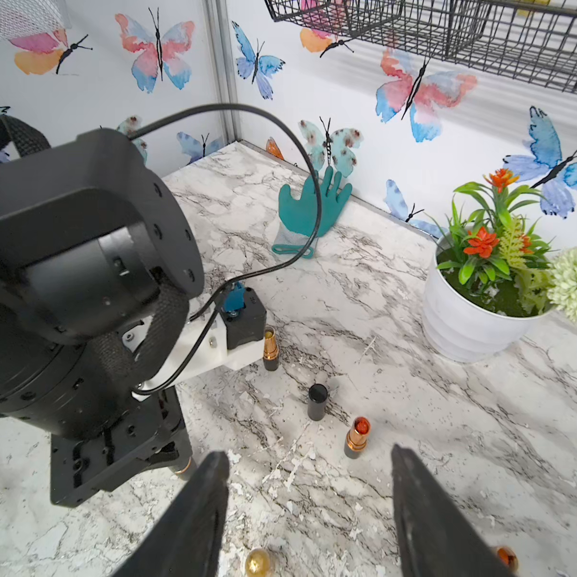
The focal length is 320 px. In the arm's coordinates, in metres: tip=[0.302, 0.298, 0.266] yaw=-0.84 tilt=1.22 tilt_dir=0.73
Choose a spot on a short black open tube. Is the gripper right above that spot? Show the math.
Short black open tube: at (317, 402)
Spot straight below the gripper: (295, 564)
Offset right in the image ≈ 0.019 m
Offset up in the image ≈ 0.114 m
Image right, in the arm's axes = (cos(yaw), sin(yaw)) = (cos(-0.84), sin(-0.84)) = (0.667, -0.745)
Image up, in the arm's axes = (-sin(yaw), cos(yaw)) = (0.745, 0.667)
Move = offset right * image right + offset up * image up = 0.019 * (0.667, -0.745) + 0.114 * (0.745, 0.667) = (0.098, 0.062) m
New position = tip + move = (0.302, 0.298) + (0.098, 0.062) = (0.400, 0.360) m
Length of the move = sqrt(0.098^2 + 0.062^2) = 0.116 m
Lined up (within 0.02 m)? 0.116 >= 0.02, so no
